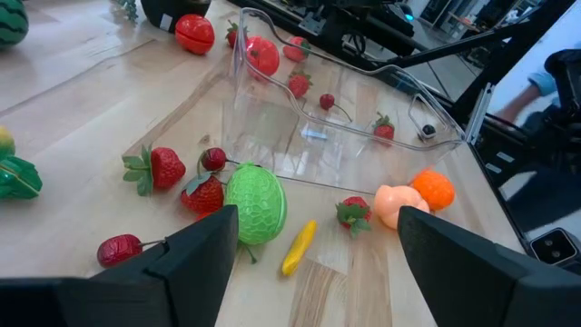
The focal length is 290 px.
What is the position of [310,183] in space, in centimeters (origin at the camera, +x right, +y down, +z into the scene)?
(1.6, 1.6, 27.1)

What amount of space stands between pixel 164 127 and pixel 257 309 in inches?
6.53

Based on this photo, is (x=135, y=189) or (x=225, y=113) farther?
(x=225, y=113)

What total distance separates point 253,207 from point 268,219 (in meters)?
0.01

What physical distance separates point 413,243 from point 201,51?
342mm

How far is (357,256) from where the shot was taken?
0.24 metres

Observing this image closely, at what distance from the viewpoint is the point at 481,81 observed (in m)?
0.66

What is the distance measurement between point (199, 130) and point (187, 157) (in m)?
0.04

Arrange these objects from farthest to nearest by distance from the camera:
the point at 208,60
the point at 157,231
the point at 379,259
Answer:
the point at 208,60, the point at 379,259, the point at 157,231

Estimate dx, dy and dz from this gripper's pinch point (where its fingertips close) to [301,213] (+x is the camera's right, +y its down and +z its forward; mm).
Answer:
(-3, 20, 135)

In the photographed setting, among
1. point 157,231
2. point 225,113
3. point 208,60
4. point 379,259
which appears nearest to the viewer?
point 157,231

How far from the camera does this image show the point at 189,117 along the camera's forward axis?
27.1cm

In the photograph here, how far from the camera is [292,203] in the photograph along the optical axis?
0.25 meters

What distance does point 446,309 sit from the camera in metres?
0.08

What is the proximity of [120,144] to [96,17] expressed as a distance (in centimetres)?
19.3

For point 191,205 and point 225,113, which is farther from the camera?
point 225,113

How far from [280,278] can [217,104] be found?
0.603 feet

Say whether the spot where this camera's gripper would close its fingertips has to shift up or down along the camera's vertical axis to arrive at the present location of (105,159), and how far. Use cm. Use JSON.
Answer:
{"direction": "up", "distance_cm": 2.4}

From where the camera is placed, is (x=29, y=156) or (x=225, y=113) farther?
(x=225, y=113)

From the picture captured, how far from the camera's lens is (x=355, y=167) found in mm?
295

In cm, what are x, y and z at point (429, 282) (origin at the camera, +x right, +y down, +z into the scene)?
(4.1, 3.4, 8.7)

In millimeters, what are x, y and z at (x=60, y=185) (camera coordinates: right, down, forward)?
(-150, 13, 187)

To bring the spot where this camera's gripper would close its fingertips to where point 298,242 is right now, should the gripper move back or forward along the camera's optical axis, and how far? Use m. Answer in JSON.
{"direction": "forward", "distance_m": 0.108}

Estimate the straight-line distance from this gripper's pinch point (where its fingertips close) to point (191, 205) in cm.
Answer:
13.0

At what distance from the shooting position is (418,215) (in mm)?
95

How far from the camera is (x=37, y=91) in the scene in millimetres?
228

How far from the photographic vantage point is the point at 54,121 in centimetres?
21.6
